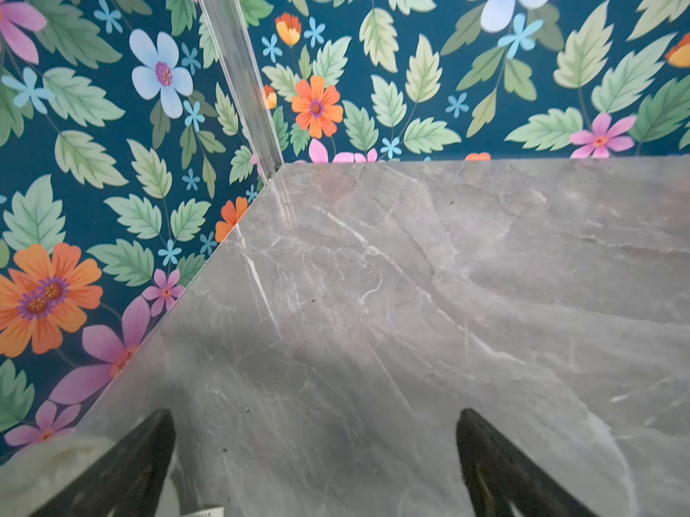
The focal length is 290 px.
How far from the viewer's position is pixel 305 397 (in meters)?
0.23

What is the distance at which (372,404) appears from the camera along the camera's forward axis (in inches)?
8.57

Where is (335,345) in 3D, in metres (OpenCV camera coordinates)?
(-0.010, 0.072, 0.256)

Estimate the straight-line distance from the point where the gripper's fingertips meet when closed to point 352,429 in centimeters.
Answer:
13.1

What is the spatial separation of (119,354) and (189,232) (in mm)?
163

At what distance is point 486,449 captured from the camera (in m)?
0.08

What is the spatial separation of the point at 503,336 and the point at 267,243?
271 millimetres

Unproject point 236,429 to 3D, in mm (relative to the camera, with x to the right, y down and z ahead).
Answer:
(-85, 125, 217)

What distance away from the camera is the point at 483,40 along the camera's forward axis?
1.158 feet

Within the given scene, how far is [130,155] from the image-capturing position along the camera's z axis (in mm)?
305

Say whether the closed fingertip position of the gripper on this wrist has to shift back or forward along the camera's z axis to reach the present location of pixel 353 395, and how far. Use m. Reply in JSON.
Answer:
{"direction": "forward", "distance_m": 0.130}

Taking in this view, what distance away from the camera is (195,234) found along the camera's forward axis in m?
0.40

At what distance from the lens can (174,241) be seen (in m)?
0.36

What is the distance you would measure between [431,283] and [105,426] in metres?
0.32

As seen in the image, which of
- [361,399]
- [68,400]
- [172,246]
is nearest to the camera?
[361,399]

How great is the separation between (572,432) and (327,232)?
27.3cm

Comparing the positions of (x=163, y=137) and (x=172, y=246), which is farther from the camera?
(x=172, y=246)

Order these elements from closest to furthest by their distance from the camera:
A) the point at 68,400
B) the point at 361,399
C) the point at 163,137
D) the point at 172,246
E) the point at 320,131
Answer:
1. the point at 361,399
2. the point at 68,400
3. the point at 163,137
4. the point at 172,246
5. the point at 320,131

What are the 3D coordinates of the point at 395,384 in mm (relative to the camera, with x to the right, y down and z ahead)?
(37, 91, 226)

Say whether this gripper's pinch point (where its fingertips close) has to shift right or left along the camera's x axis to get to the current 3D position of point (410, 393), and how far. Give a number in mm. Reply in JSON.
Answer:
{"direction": "right", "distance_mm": 56}

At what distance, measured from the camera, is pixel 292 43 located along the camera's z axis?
404mm

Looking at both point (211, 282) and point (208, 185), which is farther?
point (208, 185)

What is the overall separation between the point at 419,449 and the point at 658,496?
0.396 feet

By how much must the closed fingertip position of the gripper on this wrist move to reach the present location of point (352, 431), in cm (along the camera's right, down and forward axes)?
(1.3, 6.5, 11.3)

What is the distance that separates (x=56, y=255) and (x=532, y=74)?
540mm

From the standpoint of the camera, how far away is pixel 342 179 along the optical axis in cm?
44.6

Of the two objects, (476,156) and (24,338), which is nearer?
(24,338)
